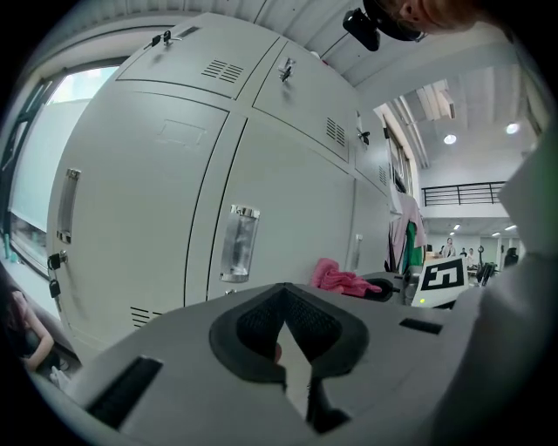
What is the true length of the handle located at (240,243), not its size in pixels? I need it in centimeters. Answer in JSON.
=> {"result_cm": 11.3}
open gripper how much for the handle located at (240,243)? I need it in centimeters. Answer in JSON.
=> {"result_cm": 4.3}
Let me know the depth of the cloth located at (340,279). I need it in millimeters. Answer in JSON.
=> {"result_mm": 178}
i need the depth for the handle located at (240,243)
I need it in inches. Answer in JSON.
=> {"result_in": 7.1}
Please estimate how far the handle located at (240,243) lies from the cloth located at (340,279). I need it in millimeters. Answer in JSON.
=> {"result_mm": 157}
